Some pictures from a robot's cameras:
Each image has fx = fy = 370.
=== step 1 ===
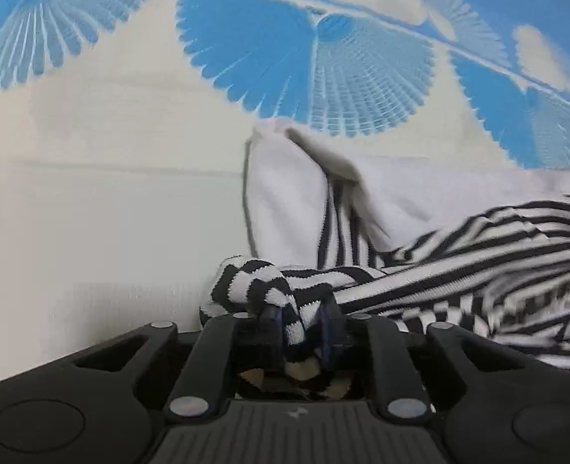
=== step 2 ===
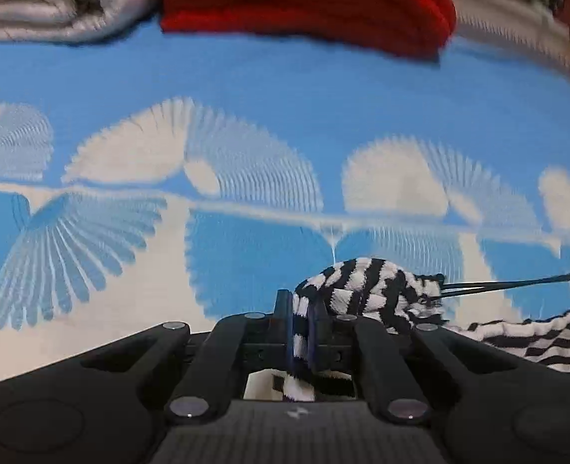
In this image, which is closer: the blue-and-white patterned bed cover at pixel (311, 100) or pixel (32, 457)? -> Pixel (32, 457).
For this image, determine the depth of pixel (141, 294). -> Pixel (141, 294) sits about 27.1 cm away.
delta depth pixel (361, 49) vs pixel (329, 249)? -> Something like 30.9 cm.
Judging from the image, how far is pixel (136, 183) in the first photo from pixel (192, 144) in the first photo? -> I'd say 4.8 cm.
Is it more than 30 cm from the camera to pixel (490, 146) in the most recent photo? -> Yes.
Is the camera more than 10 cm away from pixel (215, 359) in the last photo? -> No.
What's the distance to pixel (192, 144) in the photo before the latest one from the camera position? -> I'd say 24.7 cm.
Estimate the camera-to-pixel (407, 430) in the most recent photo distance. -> I'd estimate 5.5 cm.
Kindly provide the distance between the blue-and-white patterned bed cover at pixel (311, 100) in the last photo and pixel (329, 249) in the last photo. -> Roughly 25.0 cm.
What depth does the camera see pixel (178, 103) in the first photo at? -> It's 25.1 cm away.
